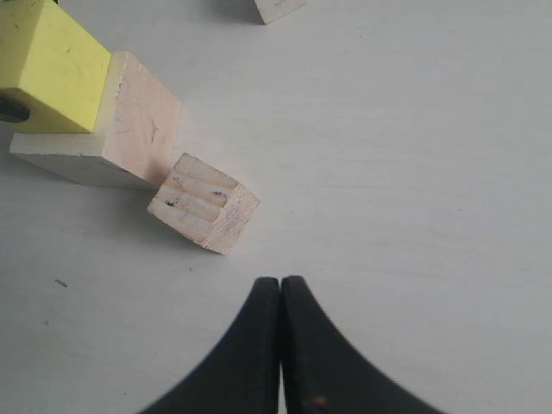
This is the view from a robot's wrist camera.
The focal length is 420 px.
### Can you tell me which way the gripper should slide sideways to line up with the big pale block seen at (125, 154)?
Left.

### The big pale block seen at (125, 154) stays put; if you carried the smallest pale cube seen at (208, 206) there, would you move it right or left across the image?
Left.

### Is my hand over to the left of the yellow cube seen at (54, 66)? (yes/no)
No.

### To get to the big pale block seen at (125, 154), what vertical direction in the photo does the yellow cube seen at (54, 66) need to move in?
Down.

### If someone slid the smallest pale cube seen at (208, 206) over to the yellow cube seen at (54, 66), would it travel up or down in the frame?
Up.

